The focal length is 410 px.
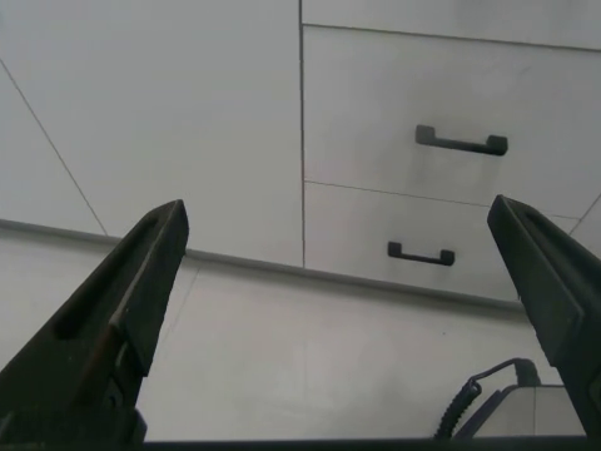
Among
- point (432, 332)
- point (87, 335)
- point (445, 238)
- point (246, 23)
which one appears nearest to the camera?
point (87, 335)

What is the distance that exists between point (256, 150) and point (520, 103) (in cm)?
31.0

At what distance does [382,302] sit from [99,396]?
74.0 centimetres

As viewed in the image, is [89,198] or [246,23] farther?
[89,198]

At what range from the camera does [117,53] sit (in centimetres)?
45.9

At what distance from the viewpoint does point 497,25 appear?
367 millimetres

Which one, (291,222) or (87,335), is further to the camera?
(291,222)

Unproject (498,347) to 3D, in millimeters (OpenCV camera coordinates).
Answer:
(362, 224, 731)

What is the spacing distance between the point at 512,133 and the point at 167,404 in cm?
61.9

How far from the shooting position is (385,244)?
2.048ft

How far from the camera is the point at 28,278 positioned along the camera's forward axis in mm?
775

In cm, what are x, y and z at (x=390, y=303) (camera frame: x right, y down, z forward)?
(17.0, 15.0, 77.8)

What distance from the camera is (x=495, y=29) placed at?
0.37 metres

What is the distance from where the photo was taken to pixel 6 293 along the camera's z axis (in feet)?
2.47

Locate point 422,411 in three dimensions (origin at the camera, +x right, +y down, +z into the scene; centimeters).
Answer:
(19.8, 30.4, 65.3)

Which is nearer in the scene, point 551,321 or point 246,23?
point 551,321

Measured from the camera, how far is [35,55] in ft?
1.58

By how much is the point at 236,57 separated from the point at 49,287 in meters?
0.60

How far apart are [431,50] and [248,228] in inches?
14.82

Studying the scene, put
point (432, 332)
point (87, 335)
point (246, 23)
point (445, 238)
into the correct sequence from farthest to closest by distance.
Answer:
point (432, 332)
point (445, 238)
point (246, 23)
point (87, 335)

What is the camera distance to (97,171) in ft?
2.02

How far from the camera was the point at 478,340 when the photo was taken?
29.12 inches

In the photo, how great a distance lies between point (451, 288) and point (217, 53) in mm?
514
